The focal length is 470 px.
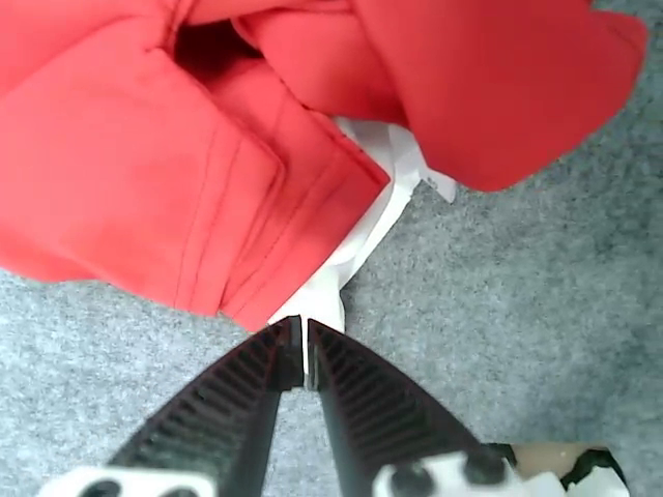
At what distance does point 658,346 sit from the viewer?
217mm

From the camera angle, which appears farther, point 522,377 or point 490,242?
point 522,377

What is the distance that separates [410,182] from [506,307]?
7.6 centimetres

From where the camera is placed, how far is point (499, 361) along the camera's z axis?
0.718 feet

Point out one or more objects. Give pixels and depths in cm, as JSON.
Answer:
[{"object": "red shirt", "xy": [156, 176], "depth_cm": 12.6}]

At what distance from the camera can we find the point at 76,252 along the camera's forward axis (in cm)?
15.9

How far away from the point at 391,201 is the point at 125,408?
0.543 ft

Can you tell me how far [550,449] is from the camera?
242mm

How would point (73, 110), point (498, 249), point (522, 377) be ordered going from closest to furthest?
point (73, 110)
point (498, 249)
point (522, 377)

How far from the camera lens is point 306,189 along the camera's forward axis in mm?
130

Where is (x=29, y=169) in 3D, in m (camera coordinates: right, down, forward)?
(-0.085, -0.023, 0.132)

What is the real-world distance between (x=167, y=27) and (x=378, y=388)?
0.090 metres

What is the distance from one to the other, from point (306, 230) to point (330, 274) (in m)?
0.039

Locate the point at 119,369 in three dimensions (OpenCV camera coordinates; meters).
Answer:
(-0.100, 0.057, 0.223)

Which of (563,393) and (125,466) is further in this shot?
(563,393)

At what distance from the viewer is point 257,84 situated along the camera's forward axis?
0.114 m

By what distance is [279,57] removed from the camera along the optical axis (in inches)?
4.30

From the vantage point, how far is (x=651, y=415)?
0.756ft
